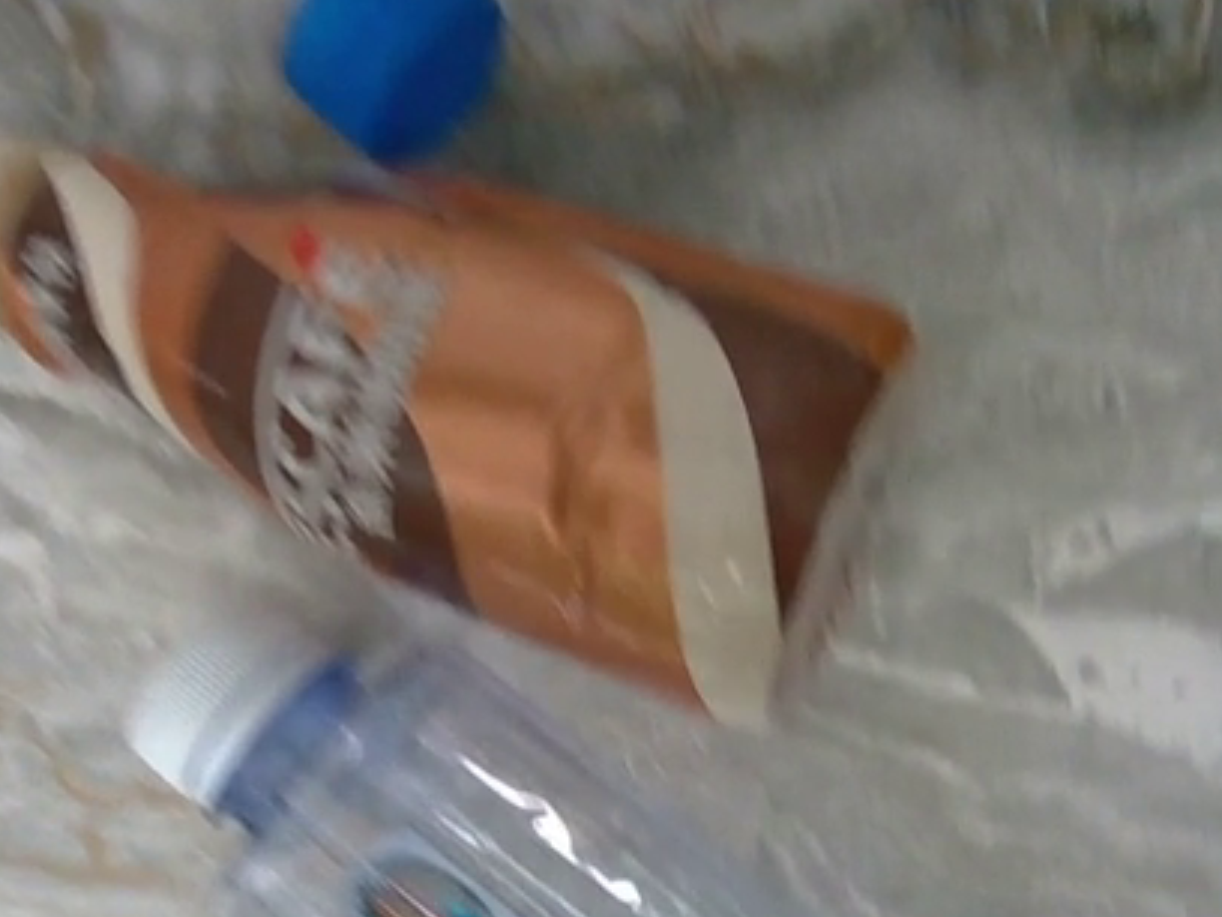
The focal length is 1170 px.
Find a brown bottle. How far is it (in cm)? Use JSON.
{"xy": [498, 459], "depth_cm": 13.9}
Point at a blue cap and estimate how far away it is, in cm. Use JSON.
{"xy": [390, 43], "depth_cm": 16.2}
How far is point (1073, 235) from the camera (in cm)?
18.0
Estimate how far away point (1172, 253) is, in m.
0.177
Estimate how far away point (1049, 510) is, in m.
0.182
